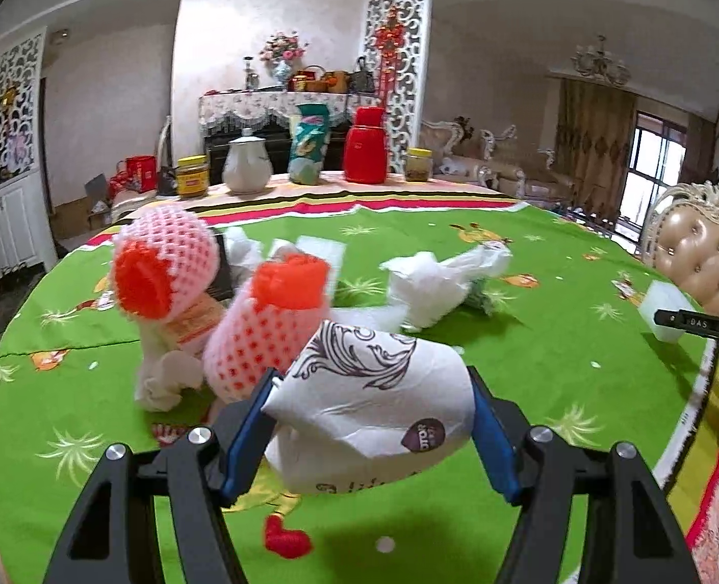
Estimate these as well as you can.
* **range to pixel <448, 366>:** 0.10 m
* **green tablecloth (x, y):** <551, 326>
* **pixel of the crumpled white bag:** <434, 285>
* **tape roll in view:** 0
